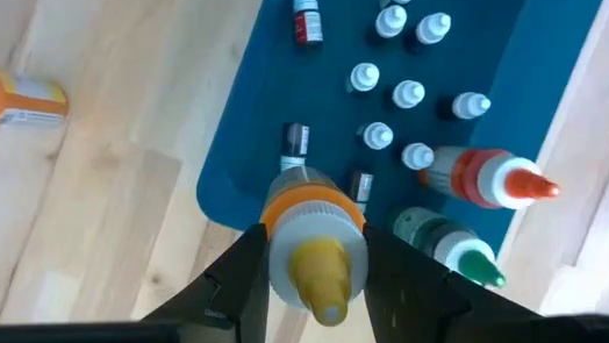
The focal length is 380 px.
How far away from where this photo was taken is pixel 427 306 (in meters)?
0.07

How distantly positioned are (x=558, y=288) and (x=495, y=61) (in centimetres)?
19.1

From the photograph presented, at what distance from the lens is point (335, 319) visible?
0.08 meters

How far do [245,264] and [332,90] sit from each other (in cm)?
22.1

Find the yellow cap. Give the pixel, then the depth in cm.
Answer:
(323, 276), 8.8 cm

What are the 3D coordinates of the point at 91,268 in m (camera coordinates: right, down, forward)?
(-0.163, 0.074, 0.277)

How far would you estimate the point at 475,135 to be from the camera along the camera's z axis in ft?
0.96

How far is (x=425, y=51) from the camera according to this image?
28.6 centimetres

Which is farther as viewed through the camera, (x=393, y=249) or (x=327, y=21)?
(x=327, y=21)

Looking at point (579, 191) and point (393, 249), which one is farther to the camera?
point (579, 191)

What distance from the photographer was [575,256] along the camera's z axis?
1.027 ft

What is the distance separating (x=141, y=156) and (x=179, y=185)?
35mm

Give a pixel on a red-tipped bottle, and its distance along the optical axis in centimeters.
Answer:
[492,179], 20.0 centimeters

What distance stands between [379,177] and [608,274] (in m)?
0.21

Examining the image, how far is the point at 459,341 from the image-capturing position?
5.8cm

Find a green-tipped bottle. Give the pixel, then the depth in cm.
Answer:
(453, 250), 20.2 cm

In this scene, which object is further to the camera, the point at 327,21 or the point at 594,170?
the point at 594,170

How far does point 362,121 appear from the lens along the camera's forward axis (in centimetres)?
28.5

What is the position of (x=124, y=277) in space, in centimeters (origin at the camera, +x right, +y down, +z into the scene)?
(-13.8, 8.1, 28.0)

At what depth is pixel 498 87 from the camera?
0.29 m
